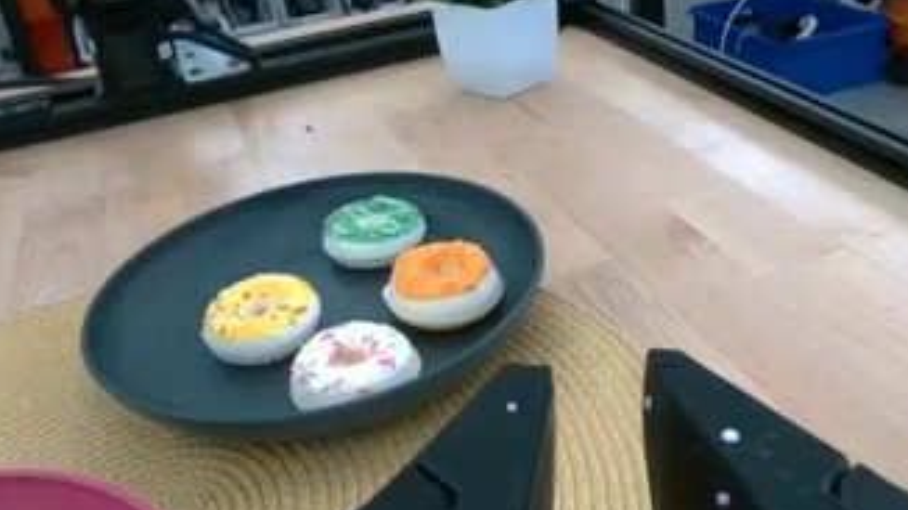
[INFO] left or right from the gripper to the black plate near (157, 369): left
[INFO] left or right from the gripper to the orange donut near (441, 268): left
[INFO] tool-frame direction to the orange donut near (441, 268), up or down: down
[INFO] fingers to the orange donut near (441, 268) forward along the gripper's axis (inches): 10.1
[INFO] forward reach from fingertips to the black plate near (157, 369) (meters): 0.225
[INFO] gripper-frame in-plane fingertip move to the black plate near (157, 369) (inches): left: 6.1 / down: 4.9
